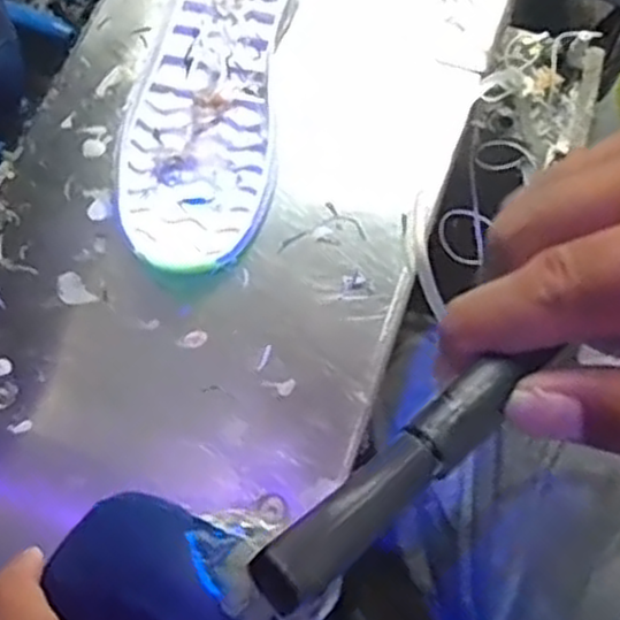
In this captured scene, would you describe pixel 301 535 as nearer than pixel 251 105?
Yes

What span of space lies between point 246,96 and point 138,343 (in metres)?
0.154

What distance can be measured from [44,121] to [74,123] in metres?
0.020

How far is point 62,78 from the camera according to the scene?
0.491 metres

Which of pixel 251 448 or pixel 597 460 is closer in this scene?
pixel 251 448

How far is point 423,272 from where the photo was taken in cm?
44.9

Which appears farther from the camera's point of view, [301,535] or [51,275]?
[51,275]

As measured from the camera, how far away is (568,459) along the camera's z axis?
51.9 centimetres

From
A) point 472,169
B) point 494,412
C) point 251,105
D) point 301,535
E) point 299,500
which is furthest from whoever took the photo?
point 472,169

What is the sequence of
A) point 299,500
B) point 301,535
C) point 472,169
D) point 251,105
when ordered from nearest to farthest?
point 301,535 < point 299,500 < point 251,105 < point 472,169

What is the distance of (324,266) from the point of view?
0.452m

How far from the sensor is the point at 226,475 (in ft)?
1.385

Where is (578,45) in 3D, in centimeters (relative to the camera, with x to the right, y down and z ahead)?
(17.0, -17.2, 54.5)

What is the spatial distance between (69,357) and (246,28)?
218 mm

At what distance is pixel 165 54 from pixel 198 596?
0.360m

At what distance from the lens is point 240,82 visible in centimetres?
47.5

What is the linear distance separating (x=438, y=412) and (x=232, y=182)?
27.5 centimetres

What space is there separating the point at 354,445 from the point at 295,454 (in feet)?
0.096

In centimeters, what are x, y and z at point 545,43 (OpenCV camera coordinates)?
(15.3, -17.6, 55.3)

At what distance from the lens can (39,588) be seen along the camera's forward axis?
0.790 feet

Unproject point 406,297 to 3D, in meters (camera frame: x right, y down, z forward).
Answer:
(0.048, -0.009, 0.447)

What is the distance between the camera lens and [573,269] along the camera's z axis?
0.688 ft

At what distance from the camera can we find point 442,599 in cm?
58.6
